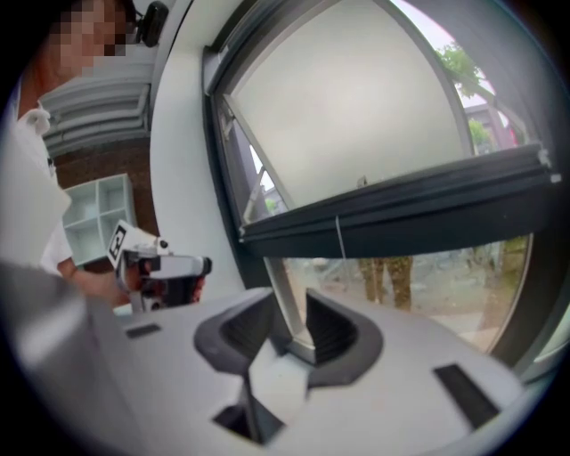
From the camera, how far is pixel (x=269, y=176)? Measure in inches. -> About 26.1 in
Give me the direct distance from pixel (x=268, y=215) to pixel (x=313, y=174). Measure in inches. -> About 12.7 in
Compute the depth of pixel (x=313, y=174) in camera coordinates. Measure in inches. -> About 22.7 in
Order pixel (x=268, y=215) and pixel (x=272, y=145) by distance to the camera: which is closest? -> Pixel (x=272, y=145)
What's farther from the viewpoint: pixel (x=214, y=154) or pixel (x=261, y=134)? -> Pixel (x=261, y=134)
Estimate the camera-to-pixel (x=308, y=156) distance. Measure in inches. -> About 21.4 in
